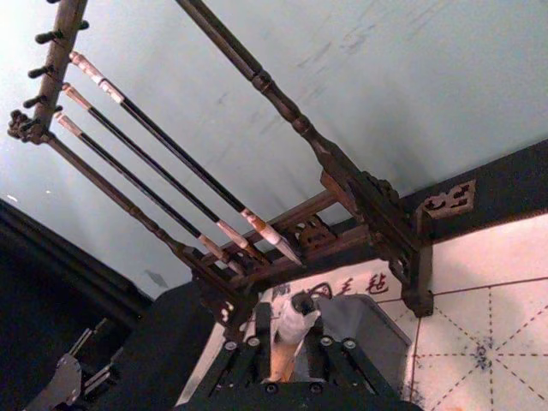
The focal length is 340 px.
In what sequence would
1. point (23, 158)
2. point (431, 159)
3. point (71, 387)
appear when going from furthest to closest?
point (23, 158) > point (71, 387) > point (431, 159)

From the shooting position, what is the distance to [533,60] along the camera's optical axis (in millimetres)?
253

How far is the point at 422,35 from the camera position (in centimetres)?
26.9

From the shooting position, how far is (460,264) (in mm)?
258

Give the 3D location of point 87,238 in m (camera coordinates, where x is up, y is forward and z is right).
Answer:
(-0.084, 0.863, -0.474)

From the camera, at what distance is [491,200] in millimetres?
281

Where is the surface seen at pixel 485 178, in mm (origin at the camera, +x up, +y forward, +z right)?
(25, 304, 194)

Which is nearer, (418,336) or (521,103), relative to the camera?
(418,336)

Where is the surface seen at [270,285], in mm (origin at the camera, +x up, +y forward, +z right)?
(-110, 466, -2)

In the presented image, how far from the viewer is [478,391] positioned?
0.191m

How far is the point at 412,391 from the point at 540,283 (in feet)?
0.344

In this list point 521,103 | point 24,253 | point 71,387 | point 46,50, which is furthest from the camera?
point 24,253

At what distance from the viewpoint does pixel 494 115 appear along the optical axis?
0.289 metres

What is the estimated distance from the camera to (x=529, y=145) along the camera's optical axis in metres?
0.295

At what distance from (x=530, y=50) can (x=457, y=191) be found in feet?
0.403

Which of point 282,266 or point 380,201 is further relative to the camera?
point 282,266

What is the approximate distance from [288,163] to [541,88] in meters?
0.251

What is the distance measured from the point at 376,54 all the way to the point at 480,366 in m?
0.249

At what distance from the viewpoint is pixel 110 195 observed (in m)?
0.385

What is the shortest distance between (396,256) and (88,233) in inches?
31.45

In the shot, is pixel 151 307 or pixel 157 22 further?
pixel 151 307

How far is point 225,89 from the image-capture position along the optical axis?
0.379 meters

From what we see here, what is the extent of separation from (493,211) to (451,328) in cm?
10.6
